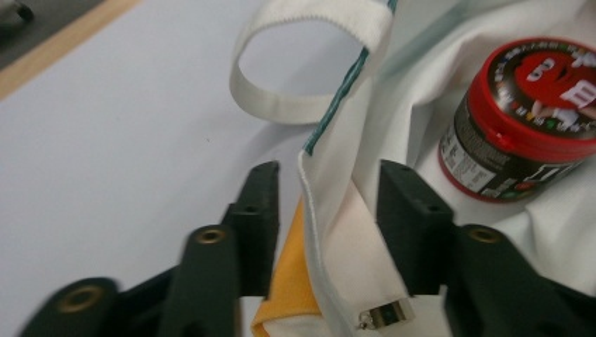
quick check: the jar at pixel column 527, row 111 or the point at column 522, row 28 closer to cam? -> The jar at pixel column 527, row 111
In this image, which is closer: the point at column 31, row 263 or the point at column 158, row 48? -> The point at column 31, row 263
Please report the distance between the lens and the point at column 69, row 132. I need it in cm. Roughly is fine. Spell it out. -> Twenty-six centimetres
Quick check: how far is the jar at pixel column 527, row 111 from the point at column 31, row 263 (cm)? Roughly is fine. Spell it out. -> Thirty-one centimetres
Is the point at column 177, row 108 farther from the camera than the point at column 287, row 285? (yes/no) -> Yes
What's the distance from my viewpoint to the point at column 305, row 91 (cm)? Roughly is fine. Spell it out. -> Twenty-five centimetres
